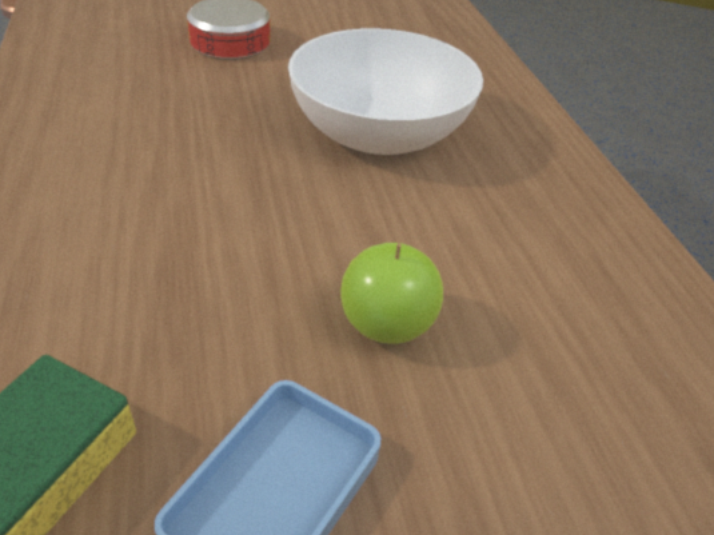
the surface at 63,415 z distance from camera: 31.7 centimeters.
lens-to-bowl at pixel 383,88 distance: 62.2 centimeters.
farther object (the tray at pixel 268,492 | the can at pixel 228,28): The can.
distant one of the surface at 686,274, the surface at 18,379: The surface at 686,274.
the sponge at pixel 22,462 depth from viewpoint: 29.7 centimeters.
camera-to-surface at 74,434 distance: 31.0 centimeters.
the surface at 19,436 range from camera: 30.7 centimeters.
